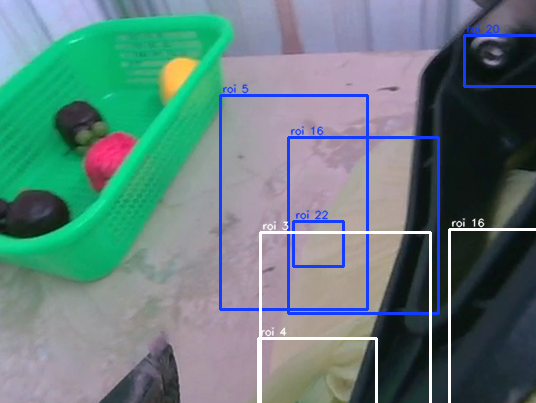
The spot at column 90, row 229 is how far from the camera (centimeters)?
37.7cm.
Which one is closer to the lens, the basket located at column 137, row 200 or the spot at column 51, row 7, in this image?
The basket located at column 137, row 200.
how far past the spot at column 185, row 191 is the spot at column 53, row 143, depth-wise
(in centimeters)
9.8cm.
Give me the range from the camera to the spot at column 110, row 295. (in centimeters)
43.3cm.
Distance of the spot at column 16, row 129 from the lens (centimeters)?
56.9cm.
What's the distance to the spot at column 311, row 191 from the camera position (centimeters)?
47.0cm.
